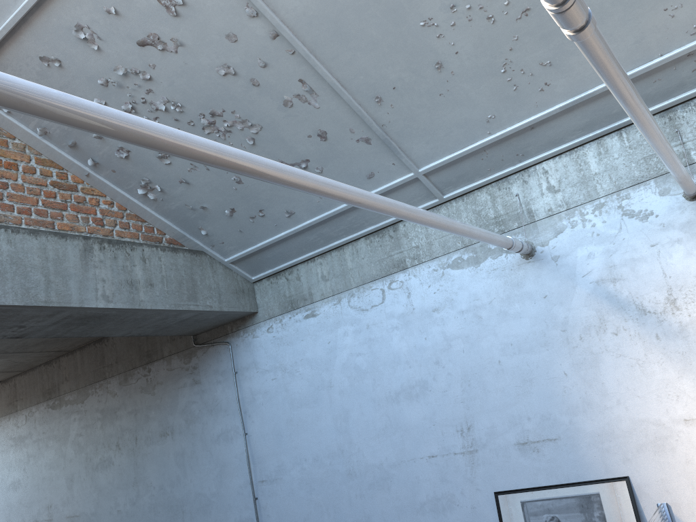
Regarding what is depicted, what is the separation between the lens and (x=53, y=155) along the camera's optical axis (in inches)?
214

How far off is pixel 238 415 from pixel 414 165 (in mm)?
3601

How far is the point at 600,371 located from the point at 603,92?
6.97 feet

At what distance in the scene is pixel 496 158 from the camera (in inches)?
202

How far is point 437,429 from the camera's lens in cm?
545

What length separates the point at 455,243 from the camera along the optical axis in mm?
5510

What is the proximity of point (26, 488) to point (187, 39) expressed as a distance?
8226 mm

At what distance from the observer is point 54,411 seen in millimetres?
9188

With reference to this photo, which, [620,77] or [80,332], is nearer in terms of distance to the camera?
[620,77]

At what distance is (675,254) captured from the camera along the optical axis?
175 inches

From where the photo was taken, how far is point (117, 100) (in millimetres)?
4888

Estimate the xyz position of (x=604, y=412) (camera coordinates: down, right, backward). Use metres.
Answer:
(1.17, 1.98, -4.64)

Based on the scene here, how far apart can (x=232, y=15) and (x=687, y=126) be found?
11.2ft

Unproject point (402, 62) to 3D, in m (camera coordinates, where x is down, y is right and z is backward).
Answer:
(-1.45, 0.40, -4.41)

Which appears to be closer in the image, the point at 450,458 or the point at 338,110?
the point at 338,110

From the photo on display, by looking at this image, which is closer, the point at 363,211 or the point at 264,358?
the point at 363,211

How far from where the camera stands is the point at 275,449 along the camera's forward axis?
21.5ft

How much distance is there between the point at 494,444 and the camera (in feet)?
16.8

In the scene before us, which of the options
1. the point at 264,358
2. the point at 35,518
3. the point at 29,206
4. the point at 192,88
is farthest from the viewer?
the point at 35,518

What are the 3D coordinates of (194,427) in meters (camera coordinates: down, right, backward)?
(2.02, -1.87, -7.33)

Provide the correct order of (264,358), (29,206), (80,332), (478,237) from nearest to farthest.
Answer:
(478,237), (29,206), (80,332), (264,358)

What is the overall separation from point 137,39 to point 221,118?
87 cm

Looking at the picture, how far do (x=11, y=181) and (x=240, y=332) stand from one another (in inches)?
114
